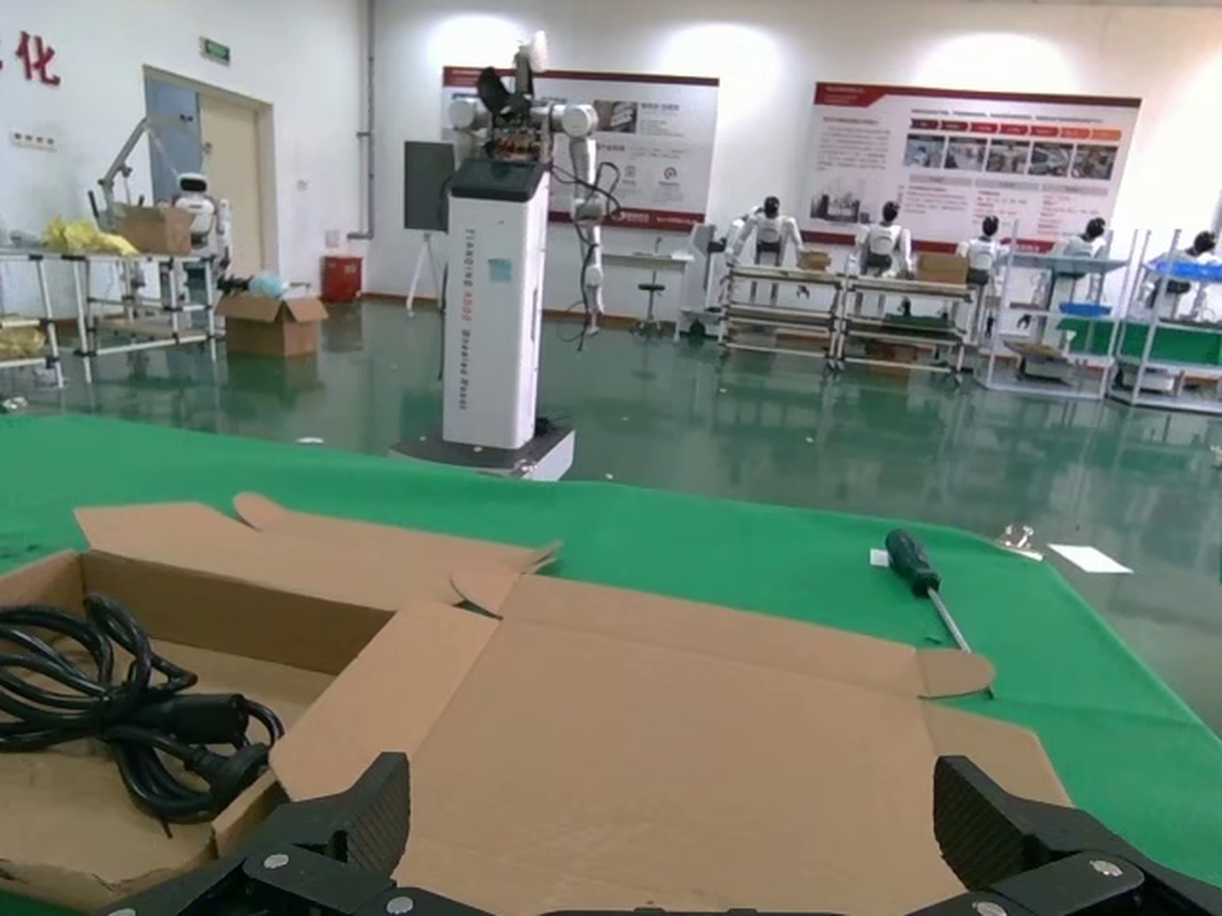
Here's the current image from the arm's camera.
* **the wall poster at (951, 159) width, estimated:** 117.0 centimetres.
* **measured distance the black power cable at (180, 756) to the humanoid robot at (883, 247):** 667.1 centimetres.
